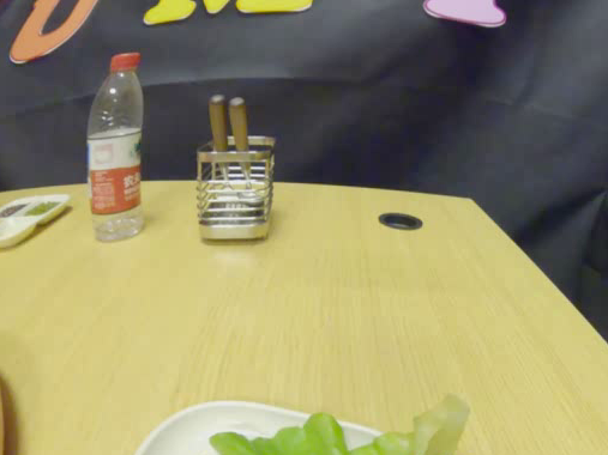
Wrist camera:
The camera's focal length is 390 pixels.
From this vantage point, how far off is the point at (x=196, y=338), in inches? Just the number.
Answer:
10
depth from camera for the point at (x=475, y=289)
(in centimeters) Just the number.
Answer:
34
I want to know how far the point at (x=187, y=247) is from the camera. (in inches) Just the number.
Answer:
17
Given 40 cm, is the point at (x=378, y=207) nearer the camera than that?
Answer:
No.
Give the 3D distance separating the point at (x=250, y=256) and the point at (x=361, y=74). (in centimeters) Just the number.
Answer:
49
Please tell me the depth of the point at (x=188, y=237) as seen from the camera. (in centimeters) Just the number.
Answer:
45
